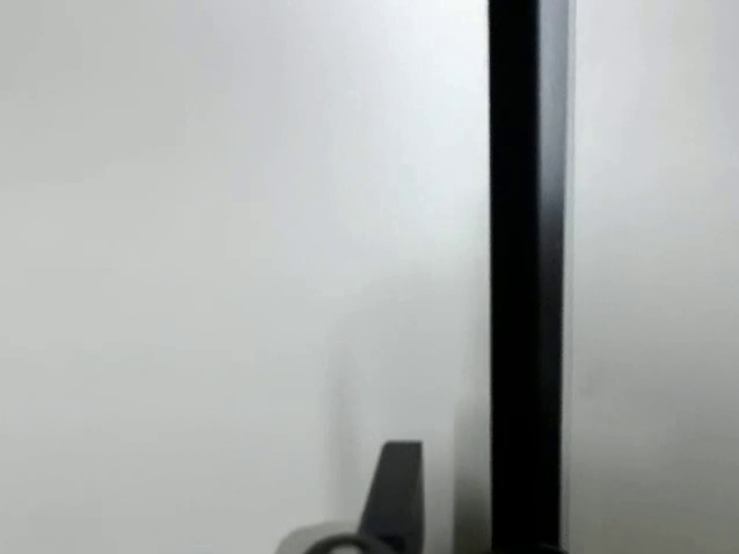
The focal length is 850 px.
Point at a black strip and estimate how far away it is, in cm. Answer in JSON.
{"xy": [534, 460], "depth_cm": 21.7}
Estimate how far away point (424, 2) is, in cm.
20.2
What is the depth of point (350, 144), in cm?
21.0
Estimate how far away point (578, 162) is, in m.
0.203
